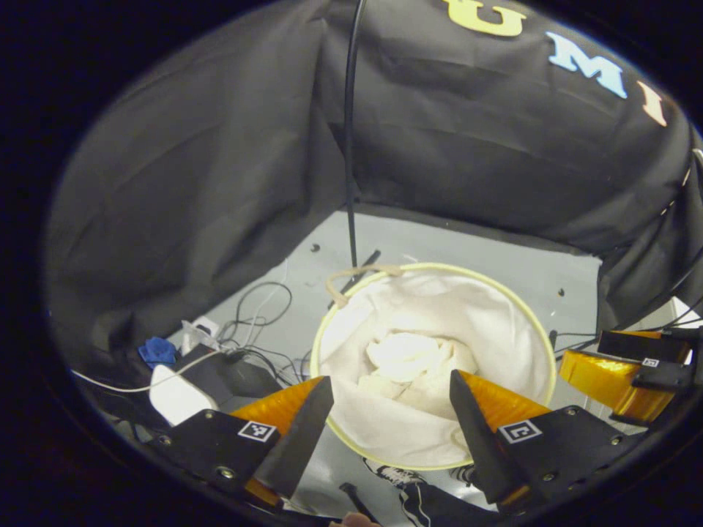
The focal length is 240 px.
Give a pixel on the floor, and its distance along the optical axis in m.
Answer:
(479, 249), 1.007 m

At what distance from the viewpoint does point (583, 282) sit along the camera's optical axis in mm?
777

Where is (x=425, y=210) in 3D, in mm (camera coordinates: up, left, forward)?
(307, -366, 1103)

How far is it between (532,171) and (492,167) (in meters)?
0.179

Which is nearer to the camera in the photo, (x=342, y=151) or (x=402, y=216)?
(x=342, y=151)

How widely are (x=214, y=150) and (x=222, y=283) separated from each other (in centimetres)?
64.4

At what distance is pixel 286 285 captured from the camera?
1.007m

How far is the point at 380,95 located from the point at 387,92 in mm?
30

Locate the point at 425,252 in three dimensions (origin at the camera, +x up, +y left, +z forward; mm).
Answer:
(61, -340, 1033)

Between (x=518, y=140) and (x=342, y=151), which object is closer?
(x=518, y=140)

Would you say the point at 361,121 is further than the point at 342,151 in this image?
No

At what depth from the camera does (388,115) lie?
2.431 feet

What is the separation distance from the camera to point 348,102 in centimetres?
38.7

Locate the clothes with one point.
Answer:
(407, 357)

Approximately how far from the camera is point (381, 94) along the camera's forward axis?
66.5 cm

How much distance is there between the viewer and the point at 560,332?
0.657 metres

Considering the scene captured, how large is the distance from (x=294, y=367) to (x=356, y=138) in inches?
42.14

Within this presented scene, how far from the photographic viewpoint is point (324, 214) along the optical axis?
1.178 meters

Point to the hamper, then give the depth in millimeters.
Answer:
(340, 323), 404 millimeters

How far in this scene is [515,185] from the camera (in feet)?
2.535
